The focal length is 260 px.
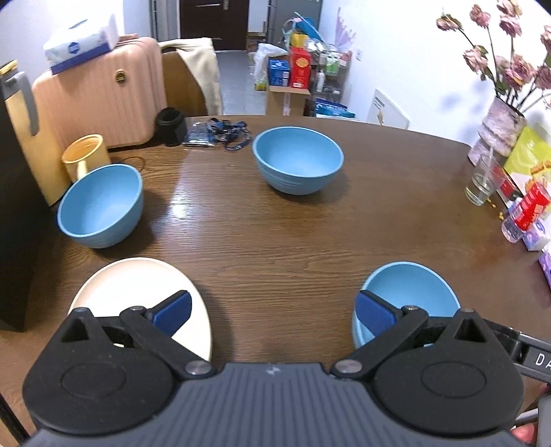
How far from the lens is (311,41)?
5.335 feet

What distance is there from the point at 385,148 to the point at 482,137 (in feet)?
1.121

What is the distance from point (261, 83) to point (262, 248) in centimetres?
227.8

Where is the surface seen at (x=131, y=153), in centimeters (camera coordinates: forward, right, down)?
(47.7, -31.1, -16.3)

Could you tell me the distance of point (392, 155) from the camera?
1.800 ft

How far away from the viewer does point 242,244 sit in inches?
14.13

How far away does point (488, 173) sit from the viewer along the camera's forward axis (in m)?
0.415

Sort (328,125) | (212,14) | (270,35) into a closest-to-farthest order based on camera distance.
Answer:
1. (328,125)
2. (270,35)
3. (212,14)

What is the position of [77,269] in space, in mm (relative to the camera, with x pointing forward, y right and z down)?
(301, -300, 60)

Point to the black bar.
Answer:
(530,358)

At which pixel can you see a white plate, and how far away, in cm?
(138, 292), 27.9 cm

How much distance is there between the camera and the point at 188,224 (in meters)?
0.373

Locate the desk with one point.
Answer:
(276, 241)

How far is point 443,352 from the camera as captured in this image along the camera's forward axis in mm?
56

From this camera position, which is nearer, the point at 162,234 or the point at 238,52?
the point at 162,234

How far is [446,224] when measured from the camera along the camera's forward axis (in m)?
0.423

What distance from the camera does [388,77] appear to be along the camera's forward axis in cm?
118.1

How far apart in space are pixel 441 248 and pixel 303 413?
0.444 metres

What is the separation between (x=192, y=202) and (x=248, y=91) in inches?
97.58

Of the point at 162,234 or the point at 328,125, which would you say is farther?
the point at 328,125
